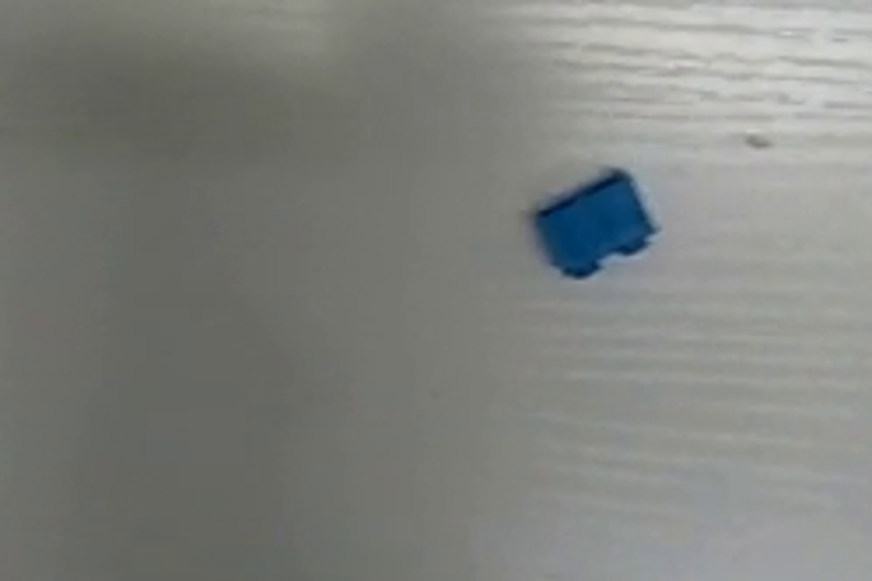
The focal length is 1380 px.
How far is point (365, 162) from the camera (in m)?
0.213
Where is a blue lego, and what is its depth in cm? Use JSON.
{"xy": [600, 222], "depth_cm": 20.8}
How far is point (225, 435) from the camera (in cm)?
22.8
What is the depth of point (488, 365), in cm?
22.2
